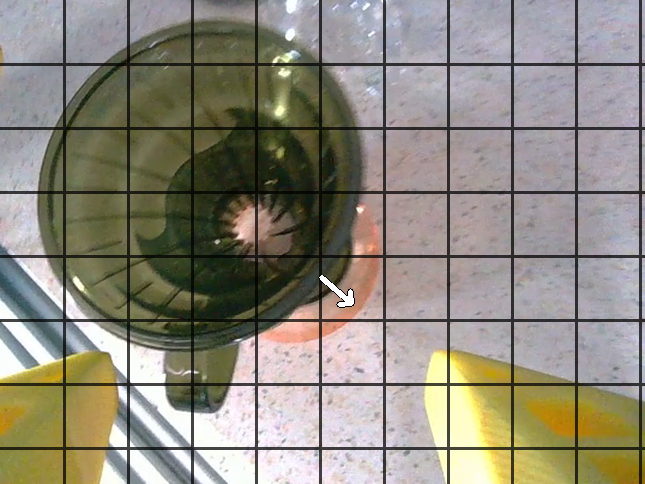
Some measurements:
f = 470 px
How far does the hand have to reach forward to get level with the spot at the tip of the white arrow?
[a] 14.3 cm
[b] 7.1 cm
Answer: a
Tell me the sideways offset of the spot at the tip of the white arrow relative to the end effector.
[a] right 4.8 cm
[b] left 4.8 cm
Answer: a
